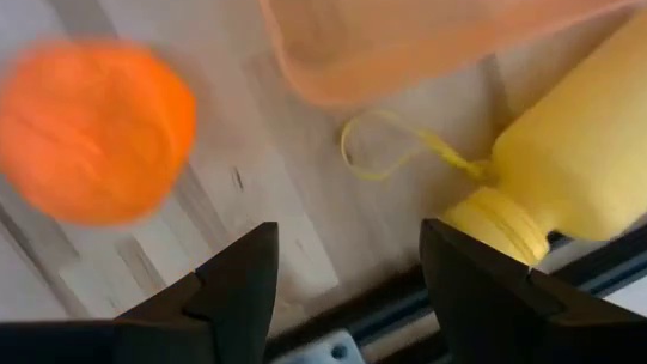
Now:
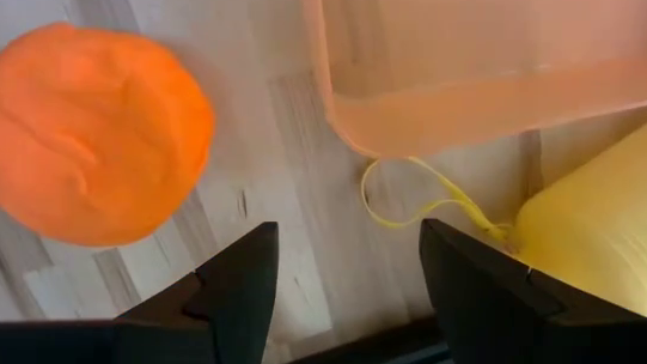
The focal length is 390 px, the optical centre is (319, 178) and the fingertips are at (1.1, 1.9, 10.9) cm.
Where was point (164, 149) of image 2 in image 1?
[155, 134]
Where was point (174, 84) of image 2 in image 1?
[156, 79]
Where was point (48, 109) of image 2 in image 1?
[53, 112]
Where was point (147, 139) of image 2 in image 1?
[139, 127]
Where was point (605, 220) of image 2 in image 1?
[575, 148]
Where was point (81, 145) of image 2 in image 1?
[85, 139]
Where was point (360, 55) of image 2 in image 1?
[317, 28]
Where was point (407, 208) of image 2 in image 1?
[388, 160]
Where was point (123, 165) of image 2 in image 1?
[122, 151]
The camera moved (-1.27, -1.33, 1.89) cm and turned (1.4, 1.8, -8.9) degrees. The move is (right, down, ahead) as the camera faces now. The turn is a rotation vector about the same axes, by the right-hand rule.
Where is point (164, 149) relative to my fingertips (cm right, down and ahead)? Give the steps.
Match in image 1: (155, 134)
Lens distortion: small
With the camera's turn undone = (155, 134) rotated by (-1.4, -1.8, 8.9) degrees = (149, 117)
Shift in y = 117 - 149 = -32 px
Pixels from centre = 117 - 178 = -61 px
Depth = (focal length * move down - pixels from centre * move ahead) / shift = (390 * (-1.33) - (-61) * 1.89) / (-32) = (-518.7 - (-115.29)) / (-32) = -403.41 / (-32) = 12.6 cm
Right of the camera = (x - centre x) * depth / focal length = (164 - 319) * 12.6 / 390 = -5.0 cm
Down from the camera = (y - centre y) * depth / focal length = (149 - 178) * 12.6 / 390 = -0.9 cm
Offset = (right, down, depth) - fingertips = (-5.0, -0.9, 12.6) - (1.1, 1.9, 10.9) = (-6.1, -2.8, 1.7) cm
Between the fingers? no
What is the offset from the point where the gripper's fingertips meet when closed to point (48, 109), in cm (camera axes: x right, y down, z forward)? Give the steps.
Match in image 1: (53, 112)
Lens distortion: small
With the camera's turn undone = (53, 112) rotated by (-1.4, -1.8, 8.9) degrees = (49, 78)
Shift in y = 78 - 109 = -31 px
Pixels from centre = 78 - 178 = -100 px
Depth = (focal length * move down - pixels from centre * move ahead) / shift = (390 * (-1.33) - (-100) * 1.89) / (-31) = (-518.7 - (-189)) / (-31) = -329.7 / (-31) = 10.6 cm
Right of the camera = (x - centre x) * depth / focal length = (48 - 319) * 10.6 / 390 = -7.4 cm
Down from the camera = (y - centre y) * depth / focal length = (109 - 178) * 10.6 / 390 = -1.9 cm
Offset = (right, down, depth) - fingertips = (-7.4, -1.9, 10.6) - (1.1, 1.9, 10.9) = (-8.5, -3.8, -0.3) cm
Between the fingers? no
